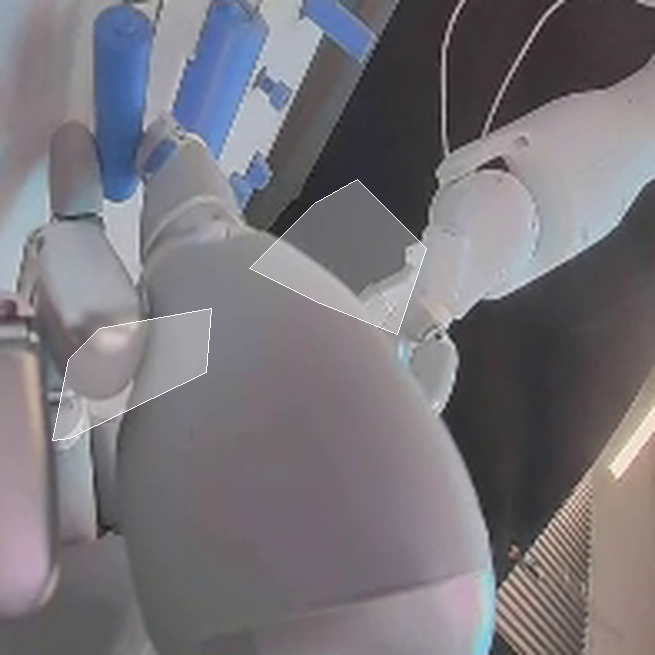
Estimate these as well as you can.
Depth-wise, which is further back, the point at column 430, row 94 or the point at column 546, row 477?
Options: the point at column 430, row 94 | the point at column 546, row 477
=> the point at column 546, row 477
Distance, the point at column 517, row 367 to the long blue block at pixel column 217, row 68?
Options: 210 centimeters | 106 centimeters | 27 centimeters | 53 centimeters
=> 106 centimeters
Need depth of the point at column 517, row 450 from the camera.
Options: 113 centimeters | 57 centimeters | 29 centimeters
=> 113 centimeters
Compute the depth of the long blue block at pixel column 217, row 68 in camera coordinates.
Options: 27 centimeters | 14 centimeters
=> 14 centimeters
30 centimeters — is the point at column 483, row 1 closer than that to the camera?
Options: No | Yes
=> No
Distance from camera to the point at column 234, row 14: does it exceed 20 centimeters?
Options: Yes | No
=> No
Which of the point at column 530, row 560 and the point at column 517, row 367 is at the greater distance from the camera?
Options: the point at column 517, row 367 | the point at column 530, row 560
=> the point at column 530, row 560
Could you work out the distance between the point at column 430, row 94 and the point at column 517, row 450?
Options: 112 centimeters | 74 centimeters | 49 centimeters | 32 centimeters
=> 74 centimeters
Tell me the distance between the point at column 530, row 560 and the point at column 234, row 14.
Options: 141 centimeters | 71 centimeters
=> 141 centimeters
